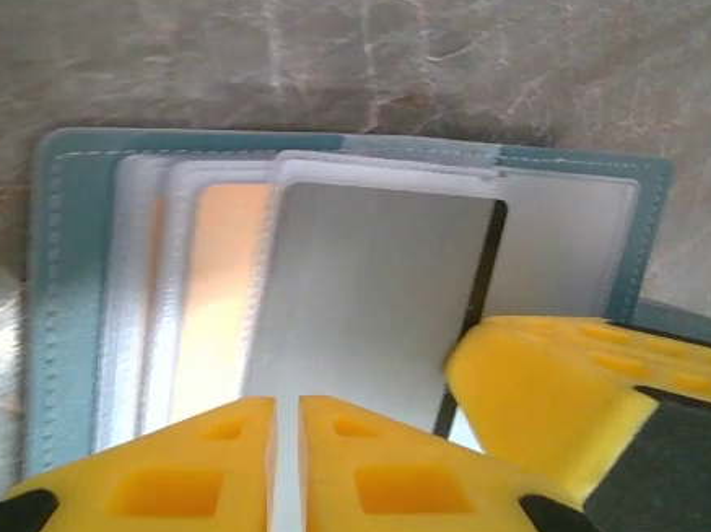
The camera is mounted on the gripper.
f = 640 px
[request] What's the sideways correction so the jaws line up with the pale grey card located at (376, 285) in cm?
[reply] right 1.9 cm
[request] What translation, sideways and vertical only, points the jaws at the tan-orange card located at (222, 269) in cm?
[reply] left 1.2 cm and up 0.7 cm
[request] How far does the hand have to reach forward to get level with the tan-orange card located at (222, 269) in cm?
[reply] 3.1 cm
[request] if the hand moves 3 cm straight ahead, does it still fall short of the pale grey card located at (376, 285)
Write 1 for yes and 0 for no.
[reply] 1
